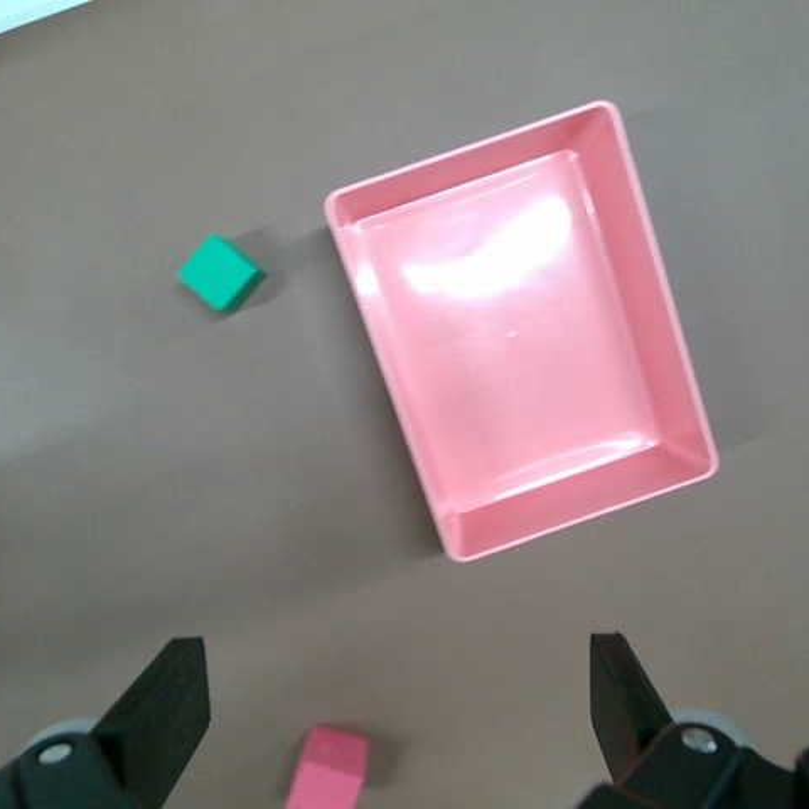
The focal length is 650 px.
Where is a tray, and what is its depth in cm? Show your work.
Pixel: (683, 407)
Edges: (387, 381), (666, 286)
Size in the image = √((666 - 387)² + (381 - 286)²) = 295 px
Physical size ≈ 25.9 cm
Distance from the camera = focal length · physical size / size in the image = 650 · 25.9 / 295 = 57.1 cm
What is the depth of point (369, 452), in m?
0.639
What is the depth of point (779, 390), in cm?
64.8
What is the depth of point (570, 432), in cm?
64.4
